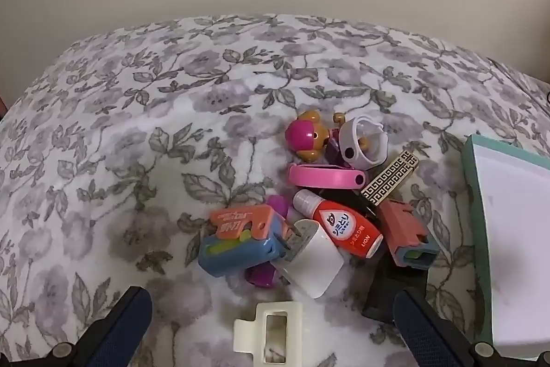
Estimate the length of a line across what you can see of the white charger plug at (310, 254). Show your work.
Real size ≈ 4.3 cm
Opposite edges: (291, 283), (326, 233)
Size in pixels = √((326 - 291)² + (283 - 233)²) = 61 px
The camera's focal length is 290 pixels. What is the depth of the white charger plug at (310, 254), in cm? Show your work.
Distance from the camera = focal length × real size / size in pixels = 290 × 4.3 / 61 = 20.4 cm
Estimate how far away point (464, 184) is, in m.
0.254
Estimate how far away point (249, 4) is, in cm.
46.9
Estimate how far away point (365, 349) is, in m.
0.188
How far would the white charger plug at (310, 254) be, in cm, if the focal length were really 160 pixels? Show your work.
Distance from the camera = focal length × real size / size in pixels = 160 × 4.3 / 61 = 11.3 cm
